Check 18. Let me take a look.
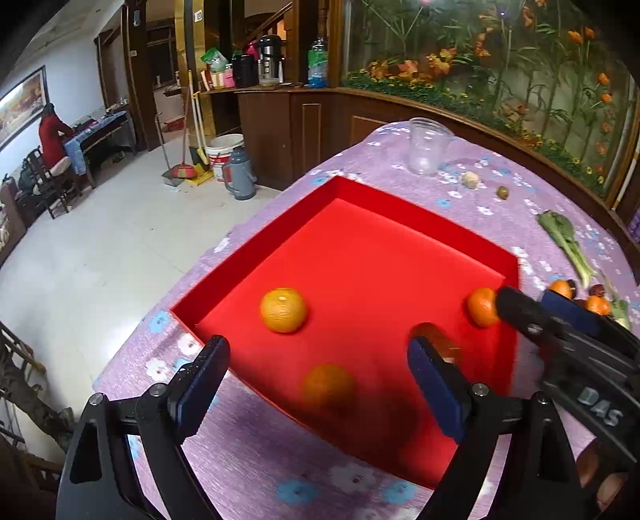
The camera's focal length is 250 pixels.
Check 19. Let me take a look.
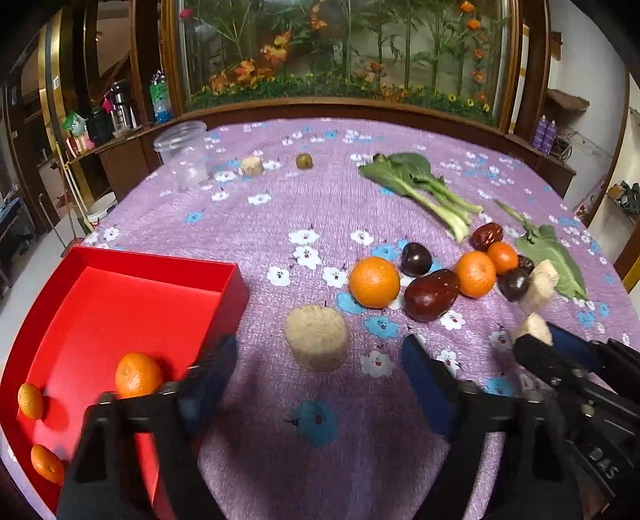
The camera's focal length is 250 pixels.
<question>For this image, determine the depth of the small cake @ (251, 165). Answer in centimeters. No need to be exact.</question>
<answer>30 cm</answer>
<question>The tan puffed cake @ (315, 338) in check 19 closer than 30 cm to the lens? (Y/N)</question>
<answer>Y</answer>
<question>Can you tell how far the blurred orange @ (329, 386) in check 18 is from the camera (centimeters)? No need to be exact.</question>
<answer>13 cm</answer>
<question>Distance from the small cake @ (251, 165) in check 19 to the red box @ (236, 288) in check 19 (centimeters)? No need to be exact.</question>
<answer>22 cm</answer>
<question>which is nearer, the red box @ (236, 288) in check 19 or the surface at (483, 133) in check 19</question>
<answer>The red box @ (236, 288) in check 19</answer>
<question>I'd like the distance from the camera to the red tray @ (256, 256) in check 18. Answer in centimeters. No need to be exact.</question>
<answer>22 cm</answer>
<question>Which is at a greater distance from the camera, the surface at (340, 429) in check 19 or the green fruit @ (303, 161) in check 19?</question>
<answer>The green fruit @ (303, 161) in check 19</answer>
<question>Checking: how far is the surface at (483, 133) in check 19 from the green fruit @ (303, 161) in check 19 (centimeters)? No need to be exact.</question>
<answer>125 cm</answer>
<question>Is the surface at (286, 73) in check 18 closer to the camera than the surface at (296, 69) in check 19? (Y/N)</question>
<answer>N</answer>
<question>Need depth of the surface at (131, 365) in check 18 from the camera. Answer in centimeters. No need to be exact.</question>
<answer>14 cm</answer>
